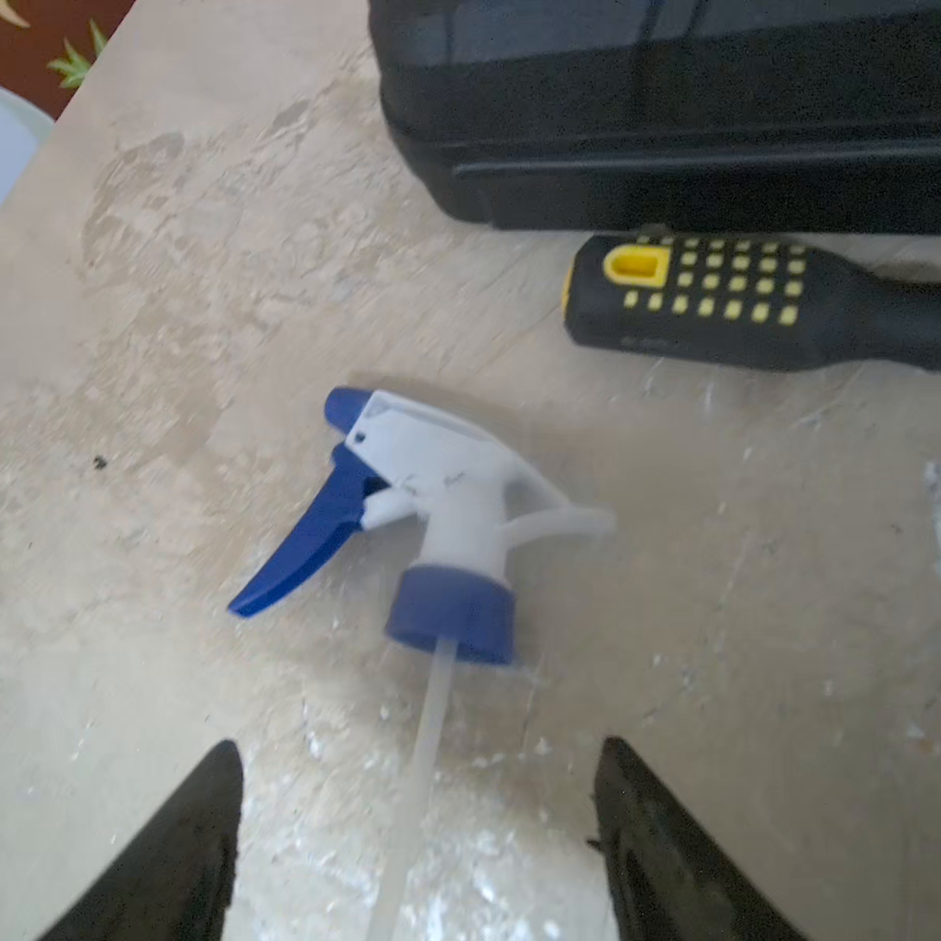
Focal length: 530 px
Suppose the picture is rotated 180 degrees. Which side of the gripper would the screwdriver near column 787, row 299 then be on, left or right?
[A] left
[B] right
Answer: A
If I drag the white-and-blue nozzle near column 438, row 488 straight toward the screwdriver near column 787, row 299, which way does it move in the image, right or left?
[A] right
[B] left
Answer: A
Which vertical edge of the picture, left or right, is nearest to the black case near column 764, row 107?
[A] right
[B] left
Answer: A
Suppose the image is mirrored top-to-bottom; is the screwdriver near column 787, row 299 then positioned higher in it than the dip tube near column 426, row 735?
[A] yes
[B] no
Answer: B
